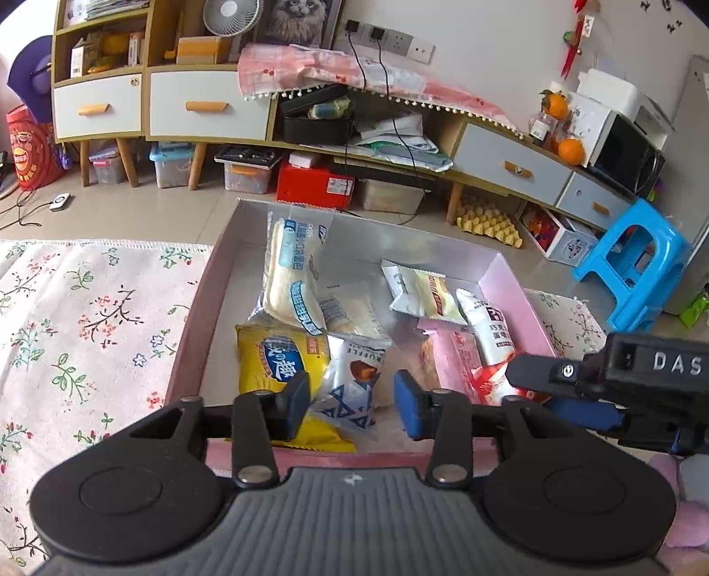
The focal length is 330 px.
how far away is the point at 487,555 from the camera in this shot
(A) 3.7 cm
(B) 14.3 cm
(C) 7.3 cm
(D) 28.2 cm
(A) 3.7 cm
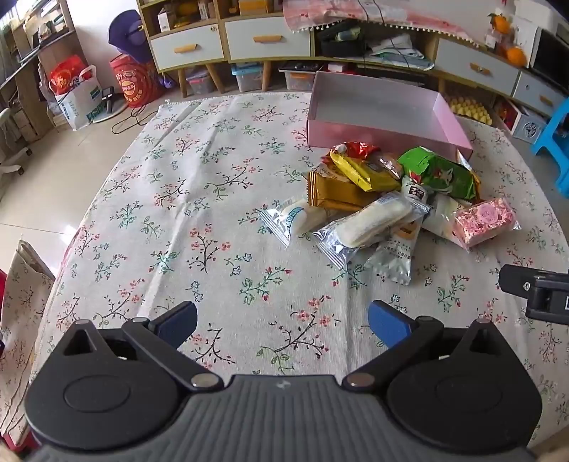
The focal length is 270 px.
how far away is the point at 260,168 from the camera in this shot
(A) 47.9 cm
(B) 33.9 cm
(B) 33.9 cm
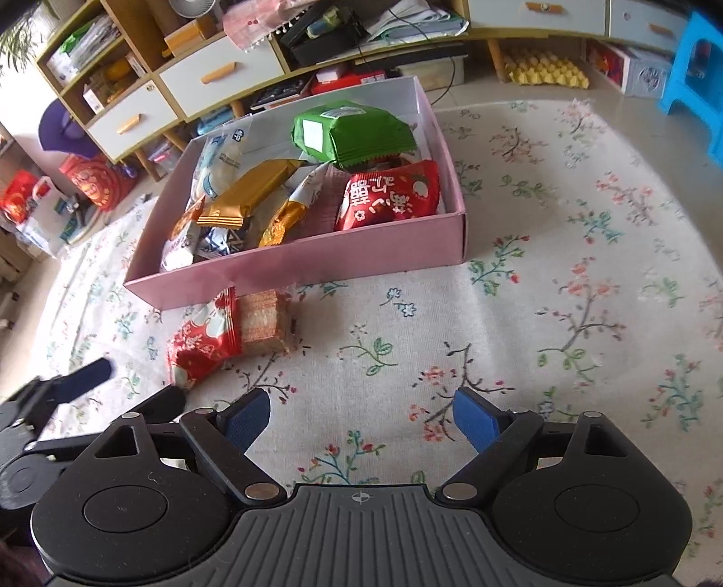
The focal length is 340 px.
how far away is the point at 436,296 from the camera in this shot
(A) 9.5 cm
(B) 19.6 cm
(B) 19.6 cm
